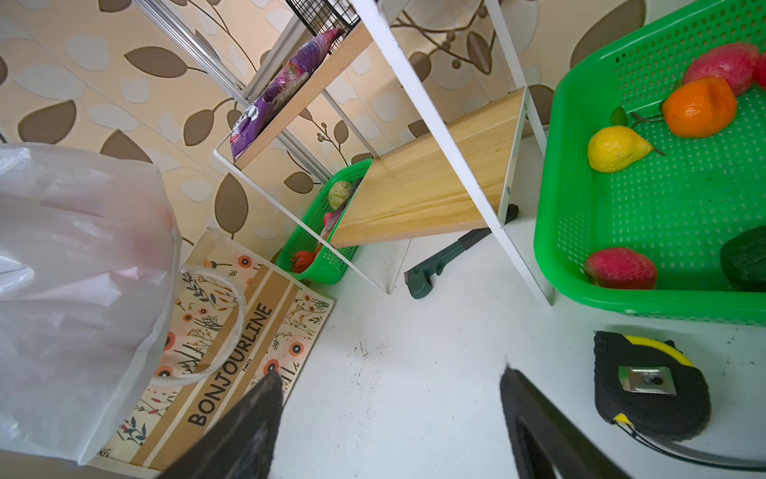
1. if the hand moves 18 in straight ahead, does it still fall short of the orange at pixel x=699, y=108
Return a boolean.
false
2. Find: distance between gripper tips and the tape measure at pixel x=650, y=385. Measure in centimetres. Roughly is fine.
The distance separating the tape measure at pixel x=650, y=385 from the fingertips is 24 cm.
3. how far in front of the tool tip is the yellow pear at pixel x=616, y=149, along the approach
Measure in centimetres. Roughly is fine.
Counting only the direction the gripper points, the yellow pear at pixel x=616, y=149 is ahead of the jaw tips by 28 cm.
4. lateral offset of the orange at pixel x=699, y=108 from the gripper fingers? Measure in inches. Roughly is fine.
The lateral move that lines the hand up with the orange at pixel x=699, y=108 is 13 in to the right.
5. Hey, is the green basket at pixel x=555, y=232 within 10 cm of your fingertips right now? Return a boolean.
false
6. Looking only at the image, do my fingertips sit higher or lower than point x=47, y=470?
In the image, the fingertips appear higher than point x=47, y=470.
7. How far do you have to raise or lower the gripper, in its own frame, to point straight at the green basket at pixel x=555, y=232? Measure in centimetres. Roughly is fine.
The up/down offset of the green basket at pixel x=555, y=232 from the tool axis, in the tool frame, is 4 cm down.
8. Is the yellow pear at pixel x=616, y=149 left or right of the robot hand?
With the gripper as reference, the yellow pear at pixel x=616, y=149 sits to the right.
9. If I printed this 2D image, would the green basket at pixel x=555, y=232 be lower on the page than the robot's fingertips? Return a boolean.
False.
